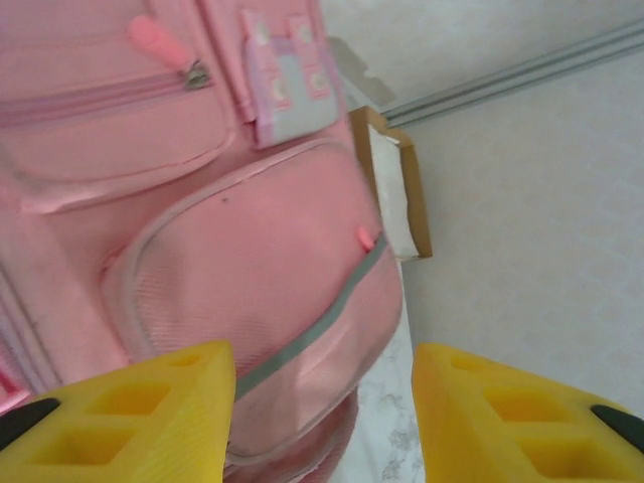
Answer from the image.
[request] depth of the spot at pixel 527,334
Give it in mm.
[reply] 648 mm
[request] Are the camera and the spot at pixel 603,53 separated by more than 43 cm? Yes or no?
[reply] Yes
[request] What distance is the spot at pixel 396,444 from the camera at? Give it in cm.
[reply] 57.2 cm
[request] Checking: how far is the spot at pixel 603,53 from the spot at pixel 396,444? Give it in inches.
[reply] 26.4 in
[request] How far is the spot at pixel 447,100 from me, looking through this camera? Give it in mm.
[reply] 733 mm
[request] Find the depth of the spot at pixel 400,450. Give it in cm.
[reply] 58.2 cm
